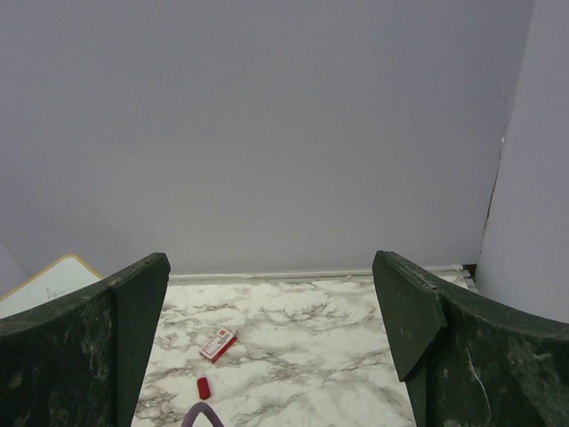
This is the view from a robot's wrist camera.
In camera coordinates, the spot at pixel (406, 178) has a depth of 71.9 centimetres.
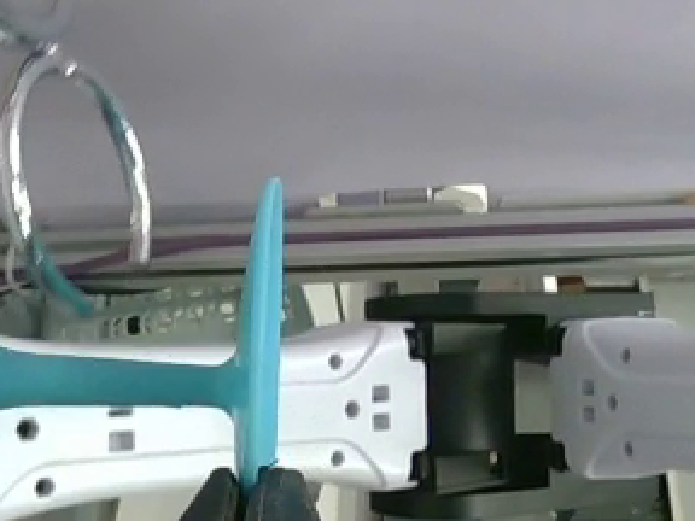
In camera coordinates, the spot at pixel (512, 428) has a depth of 37.5 centimetres.
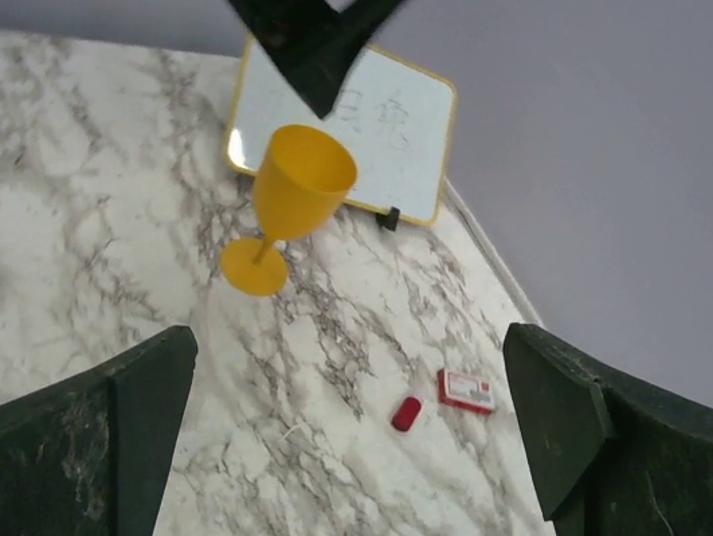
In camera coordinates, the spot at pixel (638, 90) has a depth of 61.7 centimetres.
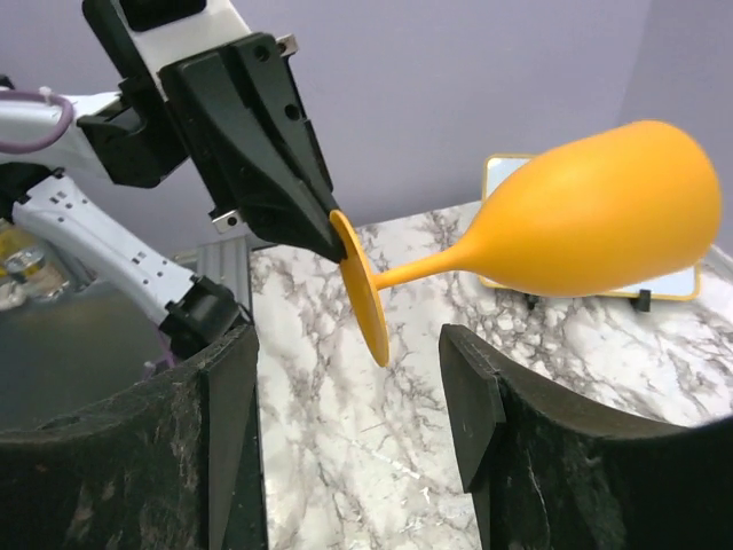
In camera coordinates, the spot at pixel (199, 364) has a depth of 10.5 centimetres.
